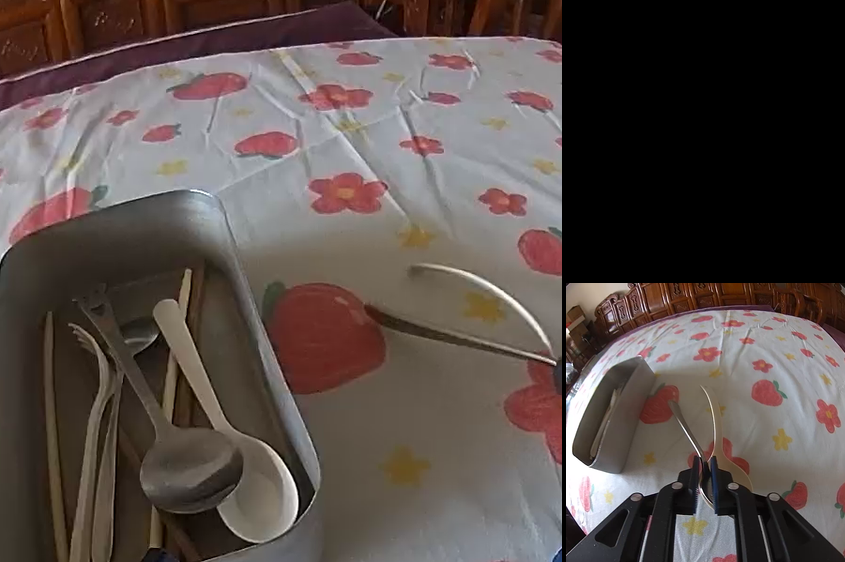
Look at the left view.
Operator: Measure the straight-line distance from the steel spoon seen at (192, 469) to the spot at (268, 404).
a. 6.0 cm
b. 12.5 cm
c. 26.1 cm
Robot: a.
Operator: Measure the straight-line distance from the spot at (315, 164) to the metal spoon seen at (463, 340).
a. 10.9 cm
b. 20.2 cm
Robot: b.
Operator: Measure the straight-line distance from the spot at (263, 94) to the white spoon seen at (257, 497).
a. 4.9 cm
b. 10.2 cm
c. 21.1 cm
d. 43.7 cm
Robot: d.
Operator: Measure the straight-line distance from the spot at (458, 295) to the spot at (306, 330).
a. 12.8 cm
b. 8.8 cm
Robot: b.
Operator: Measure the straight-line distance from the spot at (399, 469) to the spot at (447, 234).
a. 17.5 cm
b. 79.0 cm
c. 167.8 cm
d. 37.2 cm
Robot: a.
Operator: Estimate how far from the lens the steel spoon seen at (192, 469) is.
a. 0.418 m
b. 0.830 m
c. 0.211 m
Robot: c.
